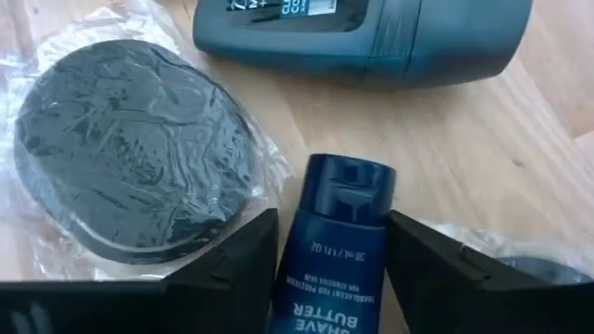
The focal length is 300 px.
Prompt: I'd like to know the distance between the wrapped disc at column 130, row 152 and the blue tube at column 330, row 246.
A: 252 mm B: 114 mm C: 170 mm D: 76 mm
Response: D

Prompt: I want to know how far the blue tube at column 330, row 246 is from the camera.
A: 54 mm B: 84 mm
Response: B

Prompt: For this image, determine the depth of the wrapped disc at column 130, row 152.
A: 105 mm B: 58 mm
Response: A

Prompt: Guess how far point column 433, row 220 is from the lens.
A: 55 mm B: 105 mm C: 15 mm D: 29 mm
Response: B

Prompt: Point column 410, row 120 is how far from the camera?
A: 279 mm B: 439 mm C: 113 mm D: 178 mm
Response: C

Prompt: Which is at less depth: point column 157, row 25 or point column 122, row 137?
A: point column 157, row 25 B: point column 122, row 137
Response: B

Prompt: From the camera, how far is point column 426, row 209?
A: 106 mm B: 180 mm
Response: A

Prompt: Depth reading at point column 323, row 148?
A: 112 mm B: 228 mm C: 462 mm
Response: A

